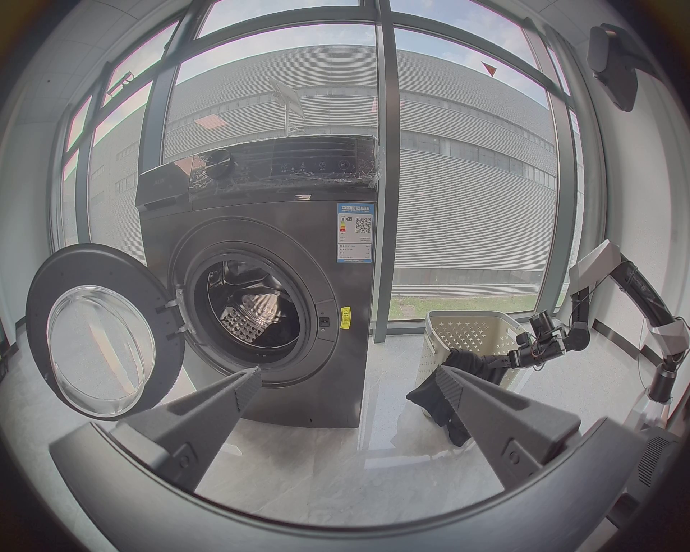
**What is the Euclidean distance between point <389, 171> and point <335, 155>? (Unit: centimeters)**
I'd say 57.6 cm.

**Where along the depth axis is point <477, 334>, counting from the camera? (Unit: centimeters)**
Estimated at 68.5 cm.

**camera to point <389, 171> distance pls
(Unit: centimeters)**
Around 76.2 cm.

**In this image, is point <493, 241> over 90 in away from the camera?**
nope

